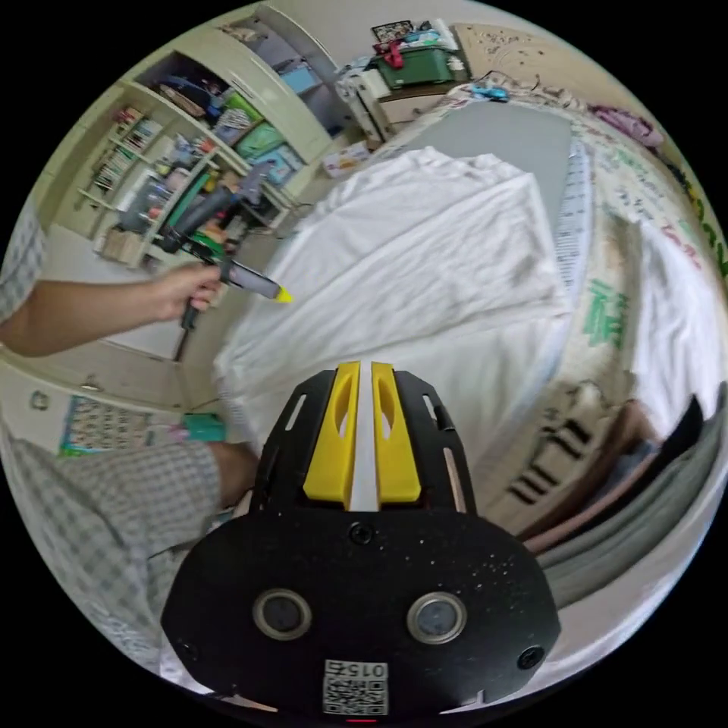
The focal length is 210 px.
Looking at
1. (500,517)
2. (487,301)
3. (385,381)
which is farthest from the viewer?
(487,301)

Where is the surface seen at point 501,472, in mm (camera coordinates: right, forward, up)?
(136, 173, -103)

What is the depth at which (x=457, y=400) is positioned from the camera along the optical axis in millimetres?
208

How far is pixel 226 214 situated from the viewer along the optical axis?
4.780ft

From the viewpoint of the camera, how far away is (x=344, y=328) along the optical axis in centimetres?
29.3

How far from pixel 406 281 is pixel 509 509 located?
0.302 metres

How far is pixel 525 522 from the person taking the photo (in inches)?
5.86

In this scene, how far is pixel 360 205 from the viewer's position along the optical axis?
37.0 centimetres

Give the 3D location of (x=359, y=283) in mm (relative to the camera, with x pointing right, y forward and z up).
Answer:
(-9, 305, 129)

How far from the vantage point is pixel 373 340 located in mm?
269

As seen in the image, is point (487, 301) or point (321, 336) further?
point (321, 336)

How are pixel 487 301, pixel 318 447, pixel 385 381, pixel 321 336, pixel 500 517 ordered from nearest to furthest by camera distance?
pixel 318 447 < pixel 385 381 < pixel 500 517 < pixel 487 301 < pixel 321 336

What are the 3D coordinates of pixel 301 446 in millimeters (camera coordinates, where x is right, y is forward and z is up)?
(-23, 72, -28)

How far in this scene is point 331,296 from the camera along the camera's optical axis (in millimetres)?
322

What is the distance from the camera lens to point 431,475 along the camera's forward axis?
0.205 feet

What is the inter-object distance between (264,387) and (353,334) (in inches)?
7.29

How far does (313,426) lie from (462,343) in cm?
19.7

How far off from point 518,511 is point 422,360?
0.201 meters

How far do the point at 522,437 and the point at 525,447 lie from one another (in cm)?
1.1

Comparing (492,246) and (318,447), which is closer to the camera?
(318,447)

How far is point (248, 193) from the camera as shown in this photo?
0.963 meters

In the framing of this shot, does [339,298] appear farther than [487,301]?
Yes

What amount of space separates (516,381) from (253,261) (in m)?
2.055
